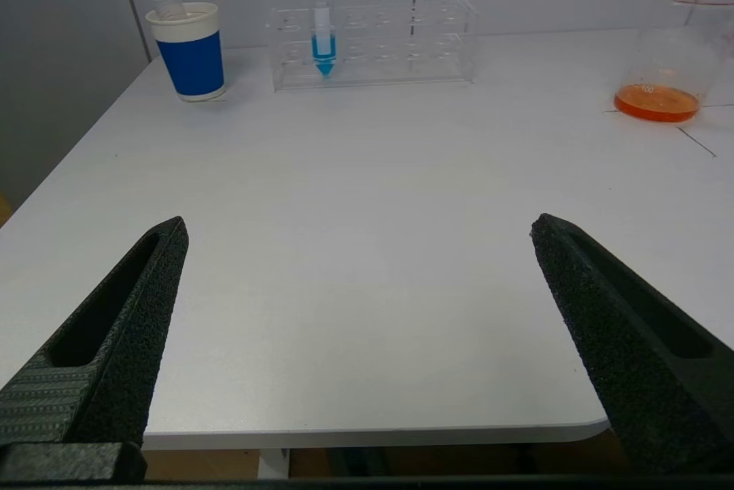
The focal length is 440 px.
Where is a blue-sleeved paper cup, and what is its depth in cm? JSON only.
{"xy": [188, 36], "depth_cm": 46.4}
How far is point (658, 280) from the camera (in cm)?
27.5
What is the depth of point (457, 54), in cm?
56.4
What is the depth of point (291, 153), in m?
0.416
